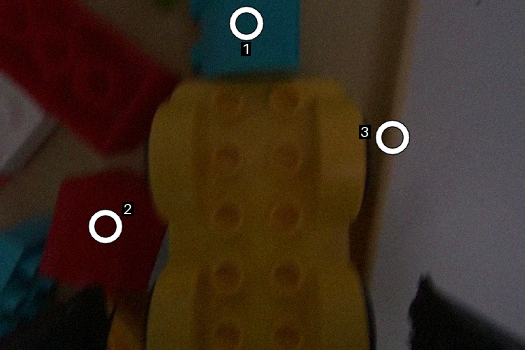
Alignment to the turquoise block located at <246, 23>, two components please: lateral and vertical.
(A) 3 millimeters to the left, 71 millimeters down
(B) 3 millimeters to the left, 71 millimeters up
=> B
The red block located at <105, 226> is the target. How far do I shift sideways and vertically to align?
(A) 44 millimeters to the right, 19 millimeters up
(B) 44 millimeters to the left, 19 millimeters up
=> B
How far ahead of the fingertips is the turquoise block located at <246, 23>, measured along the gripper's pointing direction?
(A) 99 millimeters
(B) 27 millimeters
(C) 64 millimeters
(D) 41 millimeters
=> B
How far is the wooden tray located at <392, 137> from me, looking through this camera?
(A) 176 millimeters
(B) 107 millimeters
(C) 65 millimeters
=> B
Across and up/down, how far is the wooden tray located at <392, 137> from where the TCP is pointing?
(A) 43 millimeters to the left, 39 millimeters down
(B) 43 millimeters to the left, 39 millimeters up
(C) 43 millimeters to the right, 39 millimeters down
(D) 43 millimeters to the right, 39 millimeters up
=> D
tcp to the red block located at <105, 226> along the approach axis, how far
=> 12 millimeters
